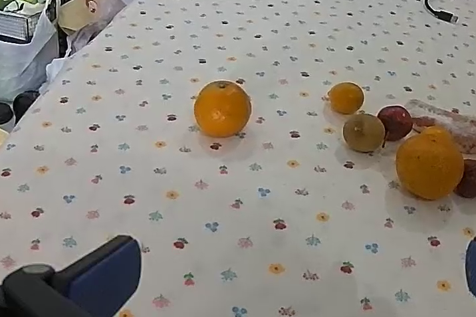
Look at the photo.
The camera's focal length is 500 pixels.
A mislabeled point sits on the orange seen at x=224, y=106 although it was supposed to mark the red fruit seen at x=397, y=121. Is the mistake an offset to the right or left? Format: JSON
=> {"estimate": "left"}
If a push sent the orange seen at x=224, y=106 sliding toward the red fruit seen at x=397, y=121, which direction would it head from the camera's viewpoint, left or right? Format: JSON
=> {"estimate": "right"}
